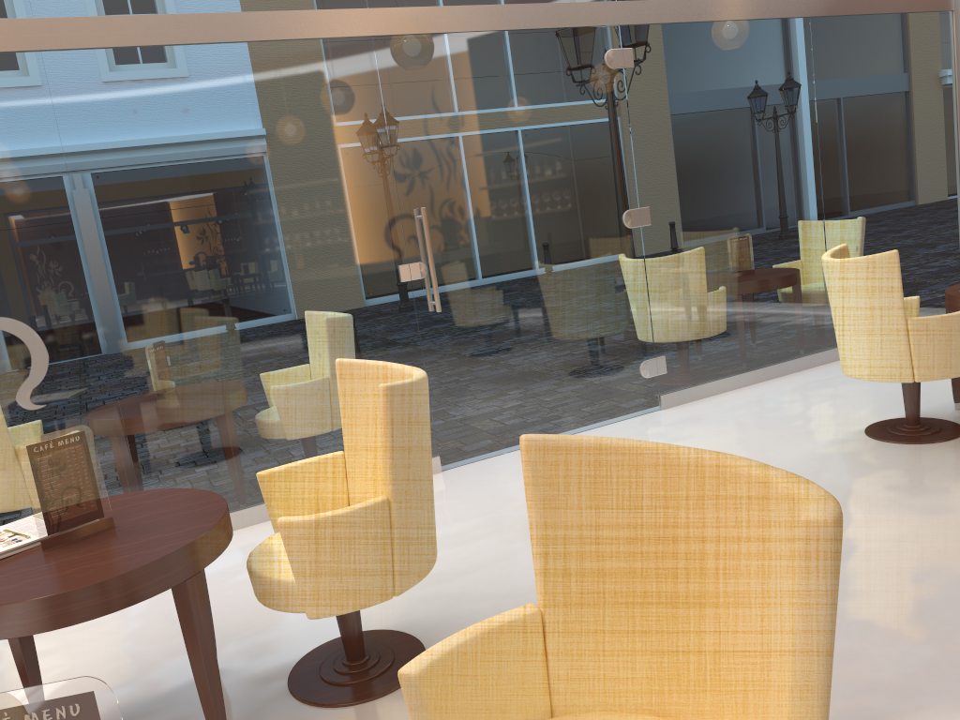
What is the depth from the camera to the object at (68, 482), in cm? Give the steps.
Edge pixels: (49, 438), (78, 539)
True size across the line of sight ≈ 31.4 cm
Size in the image = √((78 - 49)² + (539 - 438)²) = 105 px
Focal length ≈ 830 px
Distance = focal length × true size / size in the image = 830 × 31.4 / 105 = 248.2 cm
